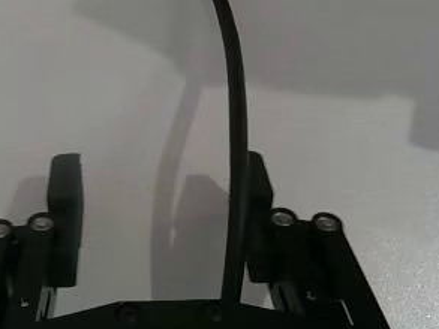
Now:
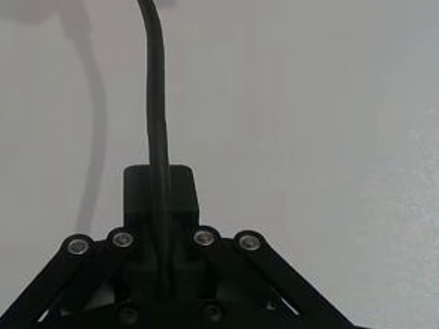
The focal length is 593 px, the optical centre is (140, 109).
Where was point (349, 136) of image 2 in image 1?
[398, 275]
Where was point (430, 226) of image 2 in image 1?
out of view
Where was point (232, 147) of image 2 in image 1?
hidden
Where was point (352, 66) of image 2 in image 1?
[423, 181]
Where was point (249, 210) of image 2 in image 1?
out of view
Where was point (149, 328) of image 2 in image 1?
on the gripper
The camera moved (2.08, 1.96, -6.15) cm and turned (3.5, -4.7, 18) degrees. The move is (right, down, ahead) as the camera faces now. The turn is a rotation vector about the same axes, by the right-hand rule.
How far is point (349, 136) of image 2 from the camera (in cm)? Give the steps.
Match in image 1: (398, 275)
Lens distortion: small
With the camera's turn undone = (398, 275) rotated by (-3.5, 4.7, -18) degrees = (510, 221)
Disparity in x = 510 − 349 = 161 px
Pixels from centre = 510 − 140 = 370 px
Depth = (focal length × move right − pixels from centre × move ahead) / disparity = (593 × 2.08 − 370 × (-6.15)) / 161 = (1233.44 − (-2275.5)) / 161 = 3508.94 / 161 = 21.8 cm
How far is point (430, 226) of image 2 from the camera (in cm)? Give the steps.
Match in image 1: out of view, so can't triangulate
Depth by eye ≈ 19.5 cm
